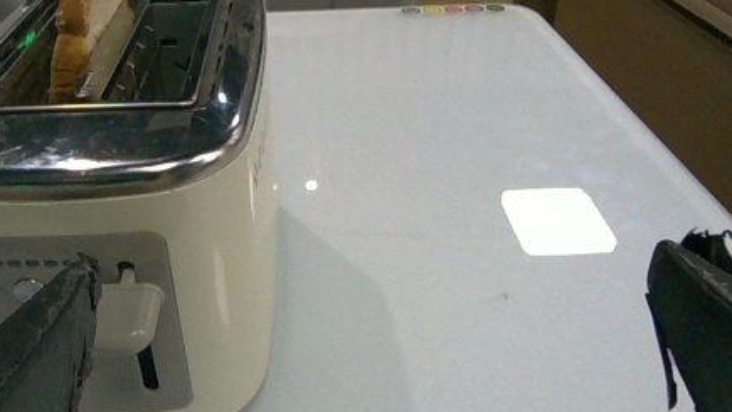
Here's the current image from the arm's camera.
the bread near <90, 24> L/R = left
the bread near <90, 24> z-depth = 0.336 m
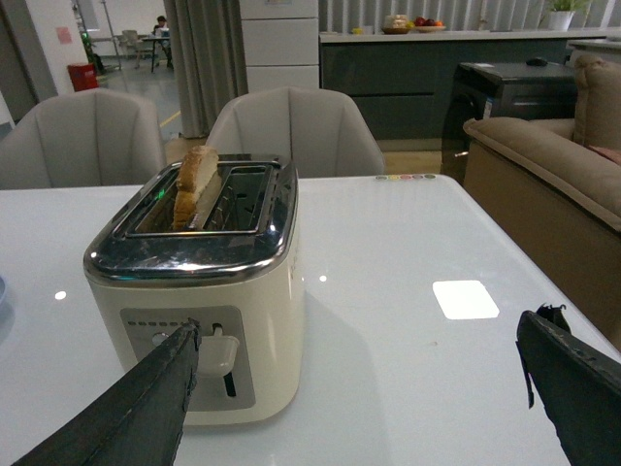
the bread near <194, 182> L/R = left
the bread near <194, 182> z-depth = 0.334 m
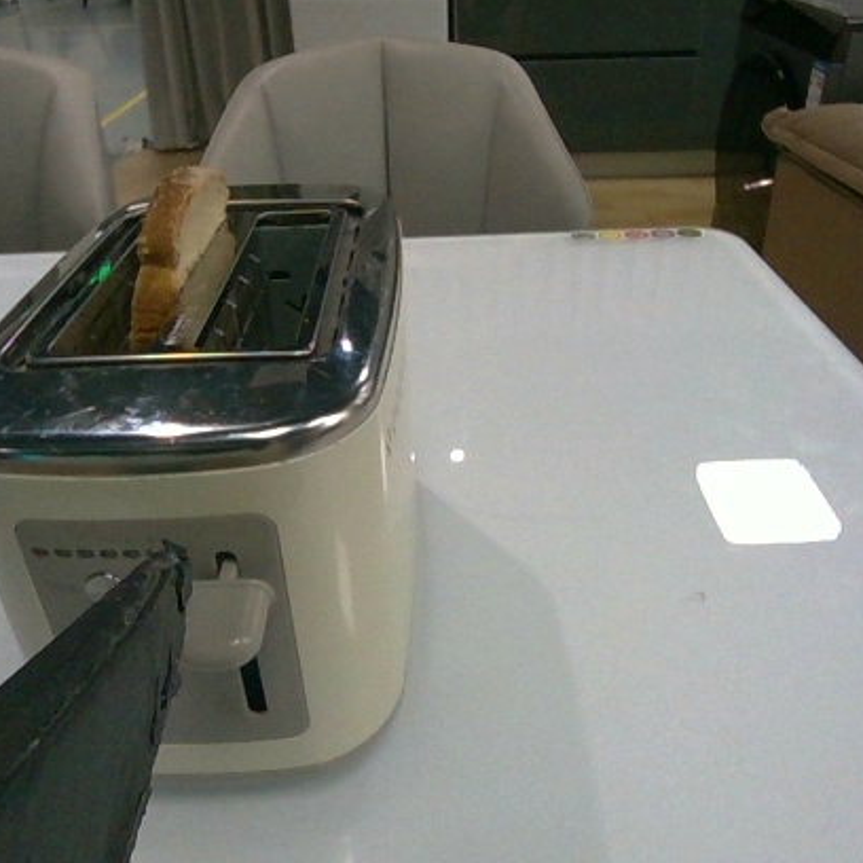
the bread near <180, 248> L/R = left
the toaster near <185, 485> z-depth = 0.255 m
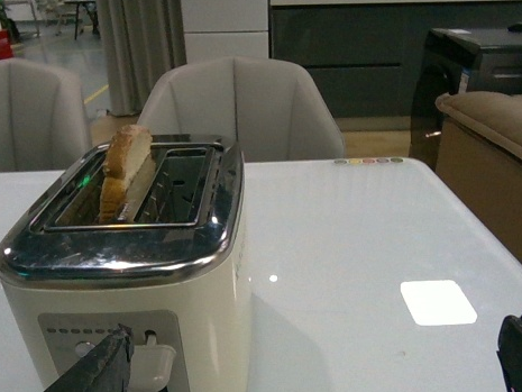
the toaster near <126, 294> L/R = left
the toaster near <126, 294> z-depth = 0.254 m
